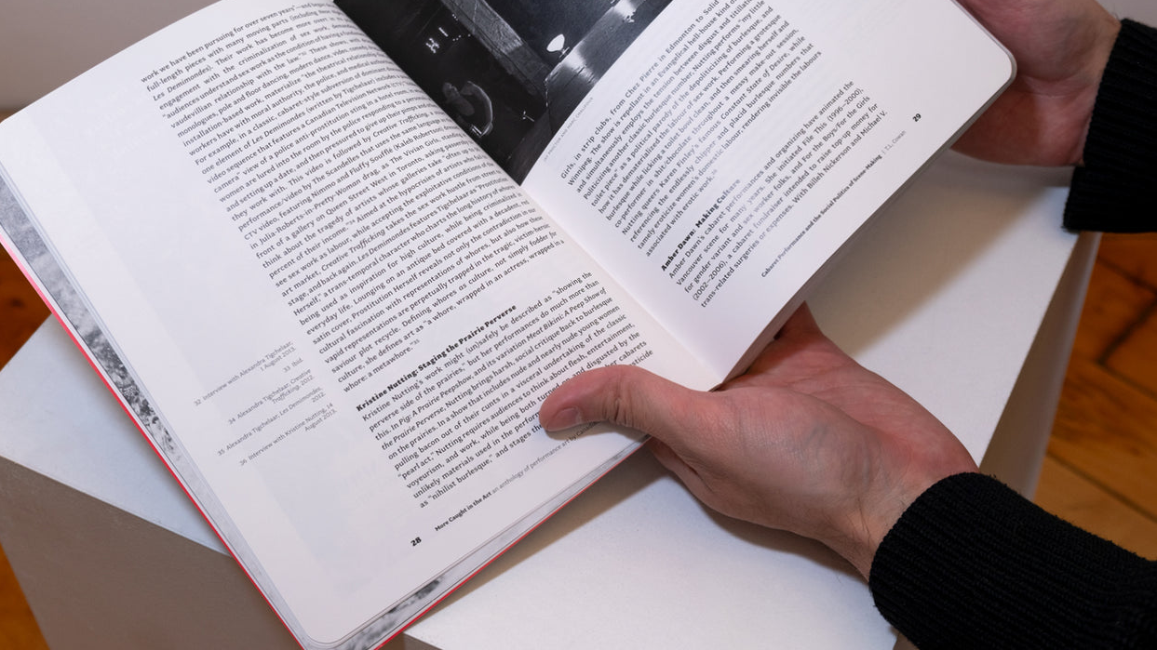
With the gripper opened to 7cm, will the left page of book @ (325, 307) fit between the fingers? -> No.
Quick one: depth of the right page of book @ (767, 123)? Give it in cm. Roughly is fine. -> Around 57cm.
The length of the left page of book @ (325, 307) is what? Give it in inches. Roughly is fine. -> That's around 8in.
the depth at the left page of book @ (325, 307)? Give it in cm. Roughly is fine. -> Maybe 55cm.
